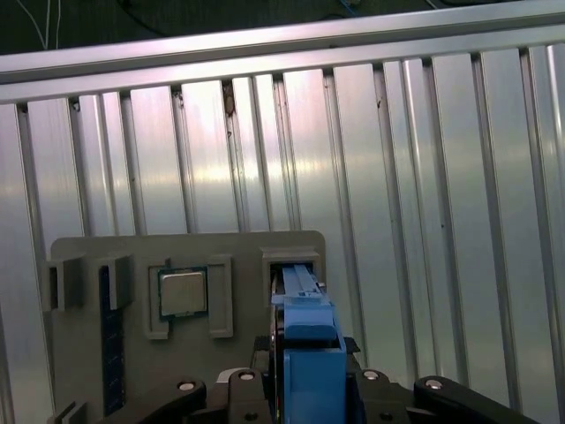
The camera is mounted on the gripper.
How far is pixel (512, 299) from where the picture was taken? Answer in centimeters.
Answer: Approx. 28.0 centimeters
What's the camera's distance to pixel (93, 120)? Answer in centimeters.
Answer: Approx. 27.1 centimeters
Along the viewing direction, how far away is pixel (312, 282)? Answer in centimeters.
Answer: Approx. 17.7 centimeters
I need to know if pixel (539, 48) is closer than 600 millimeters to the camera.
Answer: Yes
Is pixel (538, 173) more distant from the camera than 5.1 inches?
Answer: Yes
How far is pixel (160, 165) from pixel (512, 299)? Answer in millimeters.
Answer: Approx. 301 millimeters
